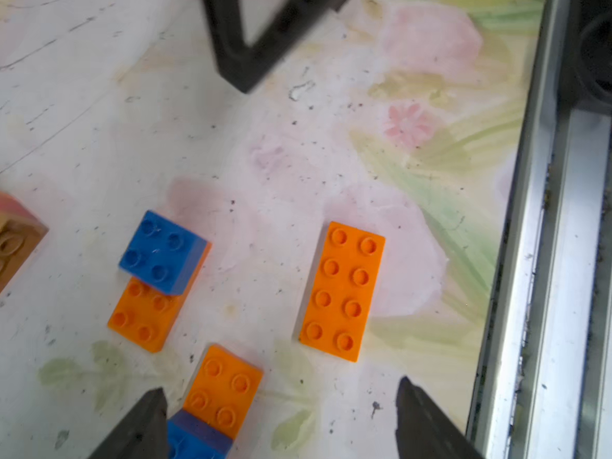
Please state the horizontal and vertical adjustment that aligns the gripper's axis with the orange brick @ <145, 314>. left: 8 cm, down: 5 cm
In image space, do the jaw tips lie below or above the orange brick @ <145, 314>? below
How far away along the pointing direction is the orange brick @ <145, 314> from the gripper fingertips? approximately 9 cm
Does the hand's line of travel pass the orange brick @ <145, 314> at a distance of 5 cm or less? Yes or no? no
